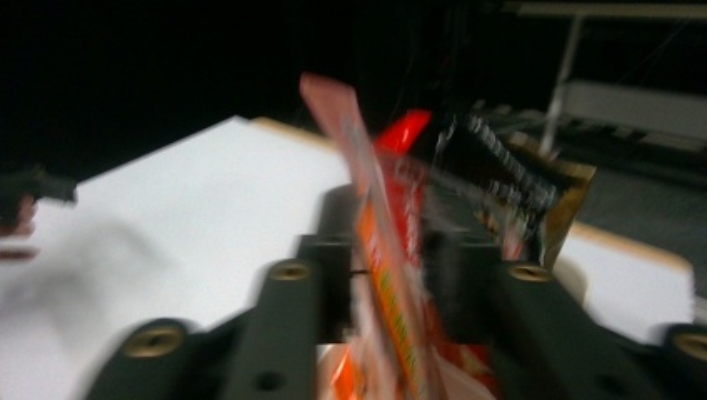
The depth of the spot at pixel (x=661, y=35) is 5 ft.
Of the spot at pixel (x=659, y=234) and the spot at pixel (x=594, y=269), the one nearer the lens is the spot at pixel (x=594, y=269).
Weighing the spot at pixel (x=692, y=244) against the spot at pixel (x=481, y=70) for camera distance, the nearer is the spot at pixel (x=692, y=244).
